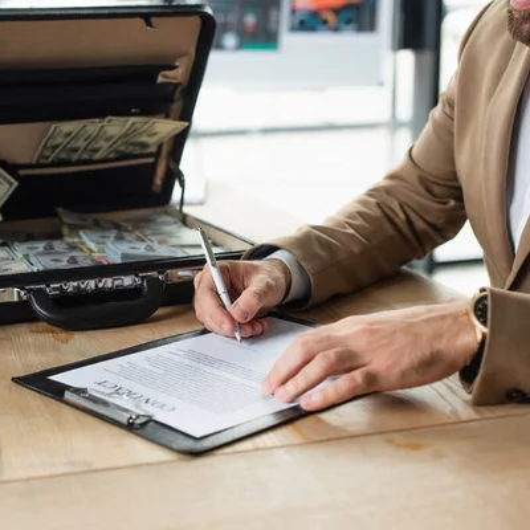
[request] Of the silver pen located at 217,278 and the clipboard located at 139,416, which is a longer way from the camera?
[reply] The more distant is the silver pen.
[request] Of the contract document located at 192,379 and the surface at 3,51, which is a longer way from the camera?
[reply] The more distant is the surface at 3,51.
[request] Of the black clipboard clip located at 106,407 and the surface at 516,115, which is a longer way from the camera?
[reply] The more distant is the surface at 516,115.
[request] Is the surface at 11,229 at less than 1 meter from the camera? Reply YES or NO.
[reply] NO.
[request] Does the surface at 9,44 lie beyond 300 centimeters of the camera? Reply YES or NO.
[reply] NO.
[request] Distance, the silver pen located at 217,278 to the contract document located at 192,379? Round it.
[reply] It's about 20 centimeters.
